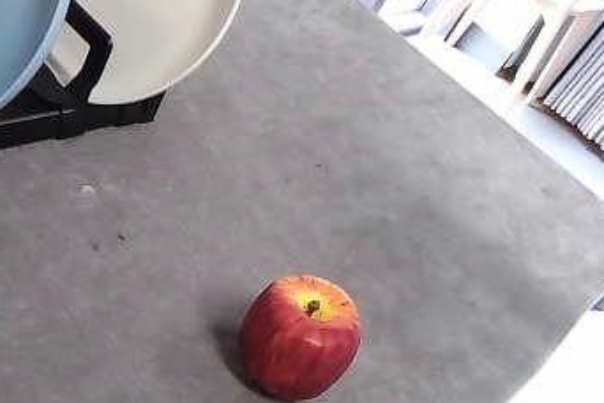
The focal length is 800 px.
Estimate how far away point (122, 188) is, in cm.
57.9
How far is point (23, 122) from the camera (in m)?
0.553
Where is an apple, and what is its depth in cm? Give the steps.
Position in the image: (302, 333)
Endpoints: (263, 390), (335, 282)
Apparent span = sqrt((335 - 263)**2 + (390 - 282)**2) = 130 px
Real span ~ 8.1 cm
Depth = focal length * real span / apparent span = 800 * 8.1 / 130 = 49.8 cm
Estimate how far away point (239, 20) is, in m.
0.843
